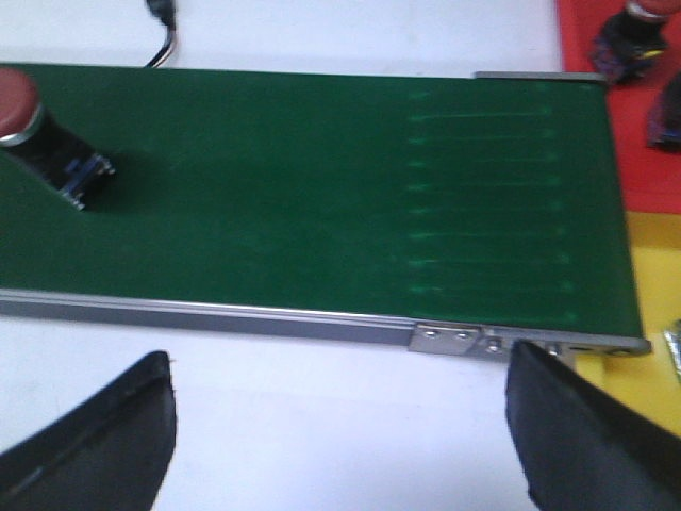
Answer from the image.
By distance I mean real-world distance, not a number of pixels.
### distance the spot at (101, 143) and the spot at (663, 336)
about 0.356 metres

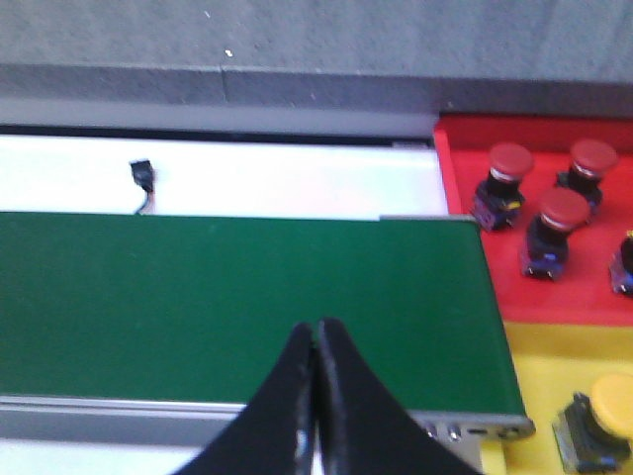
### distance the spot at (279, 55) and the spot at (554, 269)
about 0.329 metres

